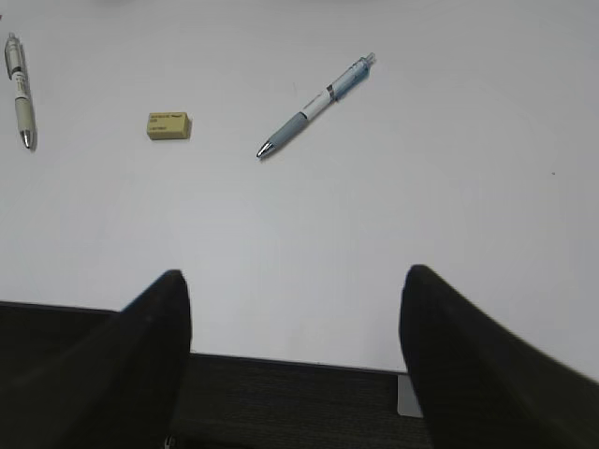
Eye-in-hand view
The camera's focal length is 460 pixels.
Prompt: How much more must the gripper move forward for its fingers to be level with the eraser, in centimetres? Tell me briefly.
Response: Something like 28.1 centimetres.

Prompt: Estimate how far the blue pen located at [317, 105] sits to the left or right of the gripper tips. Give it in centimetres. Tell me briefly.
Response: Around 2.3 centimetres right.

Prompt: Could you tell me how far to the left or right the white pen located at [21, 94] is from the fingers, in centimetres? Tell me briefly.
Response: 24.0 centimetres left, more or less.

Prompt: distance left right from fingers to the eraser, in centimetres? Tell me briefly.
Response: 10.1 centimetres left to line up with the eraser.

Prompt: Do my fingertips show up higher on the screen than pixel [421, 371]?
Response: Yes.

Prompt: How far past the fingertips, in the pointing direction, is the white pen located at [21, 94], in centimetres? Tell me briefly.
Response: Around 32.5 centimetres forward.

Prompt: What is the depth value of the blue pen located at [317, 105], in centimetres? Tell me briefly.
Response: 38.9 centimetres, roughly.

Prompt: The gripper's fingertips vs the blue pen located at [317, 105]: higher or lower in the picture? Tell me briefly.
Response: The gripper's fingertips are lower in the picture.

